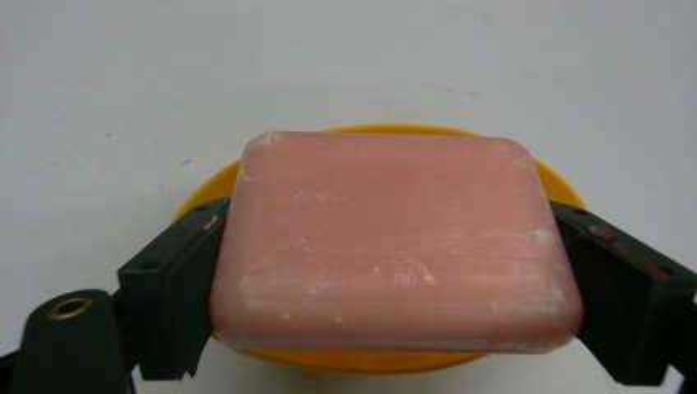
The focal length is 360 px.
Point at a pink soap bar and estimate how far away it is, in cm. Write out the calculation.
Location: (393, 251)
Opposite edges: (225, 239), (562, 244)
Size in pixels = sqrt((562 - 225)**2 + (244 - 239)**2) = 337 px
Physical size ~ 7.2 cm
Distance from the camera = focal length * physical size / size in pixels = 360 * 7.2 / 337 = 7.7 cm
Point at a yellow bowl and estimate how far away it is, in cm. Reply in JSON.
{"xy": [344, 361], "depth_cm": 9.6}
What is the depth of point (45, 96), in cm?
18.7
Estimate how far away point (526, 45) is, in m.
0.226
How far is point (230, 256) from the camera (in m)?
0.073
